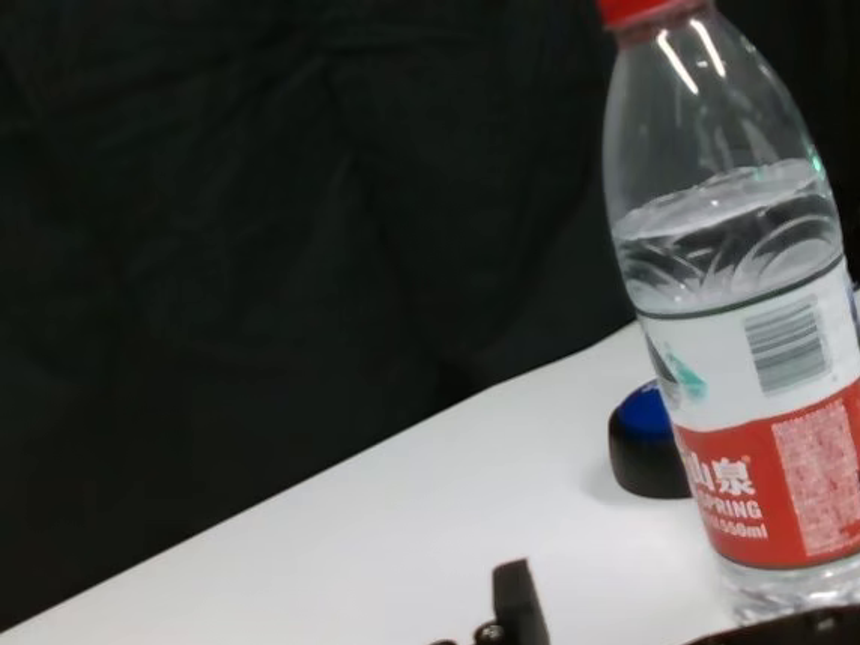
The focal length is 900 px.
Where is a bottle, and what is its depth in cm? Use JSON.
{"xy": [723, 217], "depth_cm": 24.9}
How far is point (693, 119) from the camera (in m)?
0.250
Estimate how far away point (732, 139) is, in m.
0.248
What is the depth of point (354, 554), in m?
0.490
